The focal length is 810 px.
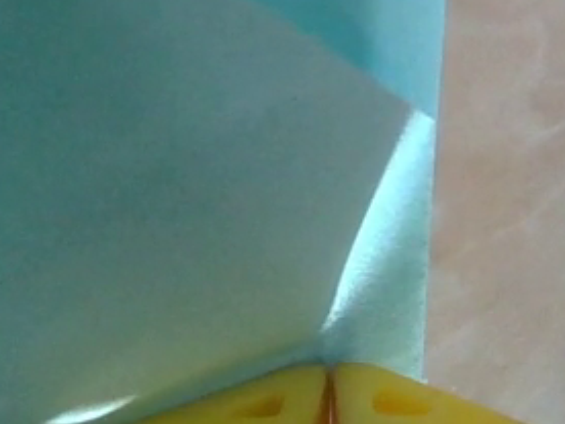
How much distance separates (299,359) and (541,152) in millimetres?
45

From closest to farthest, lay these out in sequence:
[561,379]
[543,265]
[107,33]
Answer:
1. [107,33]
2. [543,265]
3. [561,379]

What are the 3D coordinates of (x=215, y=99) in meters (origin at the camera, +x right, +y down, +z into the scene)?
(-0.005, -0.009, 0.066)

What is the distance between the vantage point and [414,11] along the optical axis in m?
0.078

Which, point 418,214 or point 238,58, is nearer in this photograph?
point 238,58

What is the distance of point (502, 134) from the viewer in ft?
0.331

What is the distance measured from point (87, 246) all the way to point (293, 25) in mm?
25

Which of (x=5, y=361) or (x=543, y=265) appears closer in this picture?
(x=5, y=361)

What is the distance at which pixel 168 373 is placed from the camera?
7.8cm

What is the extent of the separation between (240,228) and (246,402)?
0.019m

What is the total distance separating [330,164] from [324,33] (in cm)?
1.4

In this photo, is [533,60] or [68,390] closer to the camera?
[68,390]

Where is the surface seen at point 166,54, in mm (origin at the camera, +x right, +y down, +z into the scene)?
(-9, -12, 61)

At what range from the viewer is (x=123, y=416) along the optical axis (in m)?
0.077

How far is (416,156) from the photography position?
8.9 cm

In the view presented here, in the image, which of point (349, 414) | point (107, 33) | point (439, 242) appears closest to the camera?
point (107, 33)

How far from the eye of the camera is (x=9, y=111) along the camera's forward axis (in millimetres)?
55

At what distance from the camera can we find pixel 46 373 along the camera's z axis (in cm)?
6.8

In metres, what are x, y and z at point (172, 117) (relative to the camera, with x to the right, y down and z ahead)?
(-0.009, -0.008, 0.064)

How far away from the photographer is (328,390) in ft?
0.287

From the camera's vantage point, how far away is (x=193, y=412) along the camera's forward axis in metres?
0.080

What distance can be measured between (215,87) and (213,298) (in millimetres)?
21

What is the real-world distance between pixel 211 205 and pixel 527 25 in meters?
0.047
